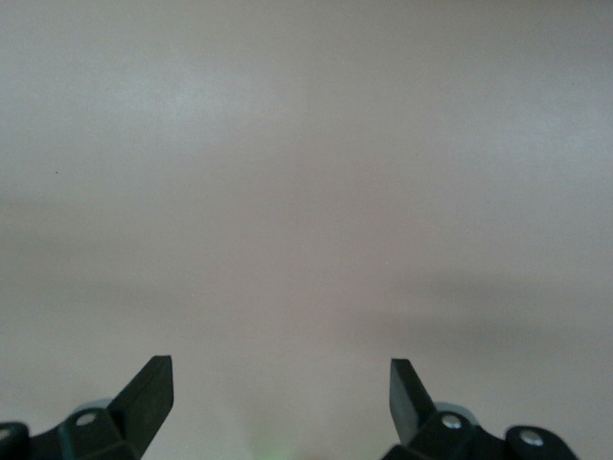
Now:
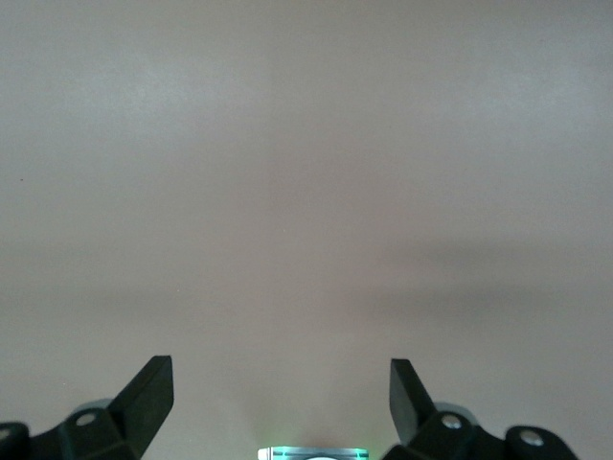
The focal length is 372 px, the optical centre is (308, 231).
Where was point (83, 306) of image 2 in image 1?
[99, 300]
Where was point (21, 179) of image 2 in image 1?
[56, 172]
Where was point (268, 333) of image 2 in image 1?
[277, 346]
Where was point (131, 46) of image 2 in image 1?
[175, 56]
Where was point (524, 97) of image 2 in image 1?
[551, 136]
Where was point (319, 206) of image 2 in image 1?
[340, 225]
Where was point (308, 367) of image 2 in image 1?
[313, 384]
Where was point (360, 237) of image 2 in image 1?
[377, 259]
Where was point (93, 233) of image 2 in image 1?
[117, 230]
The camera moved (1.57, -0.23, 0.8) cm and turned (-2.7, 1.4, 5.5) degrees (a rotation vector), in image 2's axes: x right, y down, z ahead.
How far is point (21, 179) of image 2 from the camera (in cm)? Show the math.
In image 1: (56, 172)
Lens distortion: small
Without the rotation = (56, 172) rotated by (2.7, -1.4, -5.5) degrees = (35, 178)
Parallax in x = 35 − 21 = 14 px
Pixels from centre = 35 − 308 = -273 px
Depth = (focal length × move right − pixels from centre × move ahead) / parallax = (372 × 1.57 − (-273) × 0.8) / 14 = (584.04 − (-218.4)) / 14 = 802.44 / 14 = 57.3 cm
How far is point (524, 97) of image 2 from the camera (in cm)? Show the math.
In image 1: (551, 136)
Lens distortion: small
Without the rotation = (551, 136) rotated by (2.7, -1.4, -5.5) degrees = (531, 96)
Parallax in x = 531 − 524 = 7 px, too small to triangulate
Estimated depth ≈ 53.2 cm
